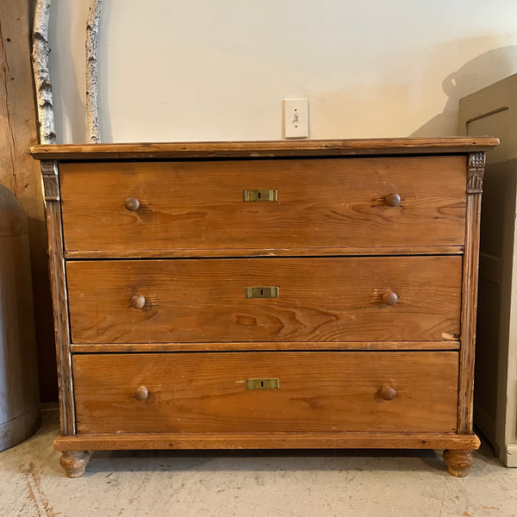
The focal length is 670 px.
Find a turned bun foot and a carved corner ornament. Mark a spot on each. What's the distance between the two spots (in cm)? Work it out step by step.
Turned bun foot: at (458, 462), depth ≈ 166.5 cm
Carved corner ornament: at (476, 172), depth ≈ 157.1 cm
Gap in the image plane ≈ 70.6 cm
Depth gap = 166.5 − 157.1 = 9.4 cm
Total distance = √(gap in the image plane² + depth gap²) = √(70.6² + 9.4²) = 71.2 cm
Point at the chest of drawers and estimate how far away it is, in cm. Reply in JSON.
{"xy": [265, 293], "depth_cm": 162.2}
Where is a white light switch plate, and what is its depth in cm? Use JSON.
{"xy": [295, 118], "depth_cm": 196.8}
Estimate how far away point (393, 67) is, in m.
1.955
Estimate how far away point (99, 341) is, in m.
1.653
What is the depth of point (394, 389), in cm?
164.5
